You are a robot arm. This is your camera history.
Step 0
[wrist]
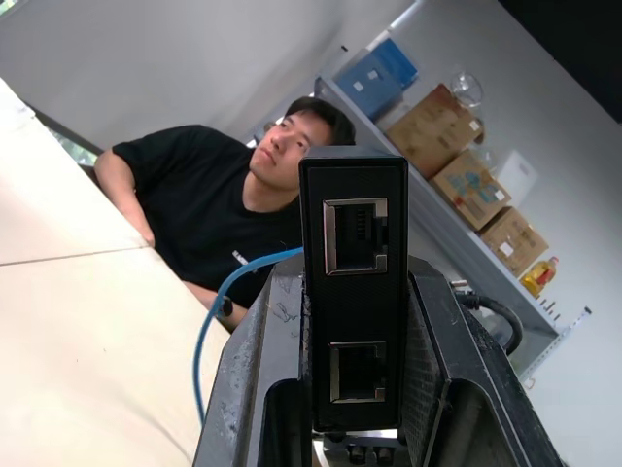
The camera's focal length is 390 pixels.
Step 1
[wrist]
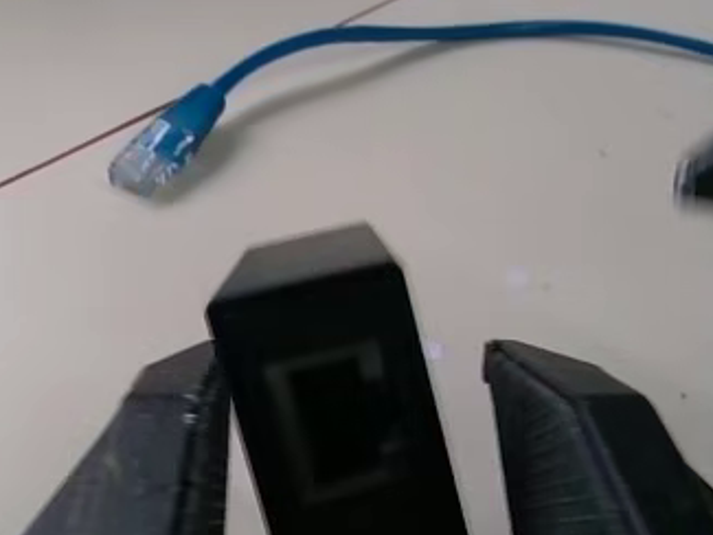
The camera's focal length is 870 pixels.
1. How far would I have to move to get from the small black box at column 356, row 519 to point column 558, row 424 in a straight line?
0.023 metres
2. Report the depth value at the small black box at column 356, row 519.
0.090 metres
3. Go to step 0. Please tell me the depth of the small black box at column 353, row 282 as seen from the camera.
0.076 metres
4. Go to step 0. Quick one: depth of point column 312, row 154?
0.082 metres
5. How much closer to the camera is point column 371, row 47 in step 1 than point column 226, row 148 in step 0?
0.683 metres
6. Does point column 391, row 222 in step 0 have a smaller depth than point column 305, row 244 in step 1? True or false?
true
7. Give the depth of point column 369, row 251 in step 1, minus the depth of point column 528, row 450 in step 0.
0.041 metres
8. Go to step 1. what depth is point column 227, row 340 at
0.088 metres
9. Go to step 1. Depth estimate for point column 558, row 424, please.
0.083 metres
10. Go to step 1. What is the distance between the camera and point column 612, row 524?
0.068 metres
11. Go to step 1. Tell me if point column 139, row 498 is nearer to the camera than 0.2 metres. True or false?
true
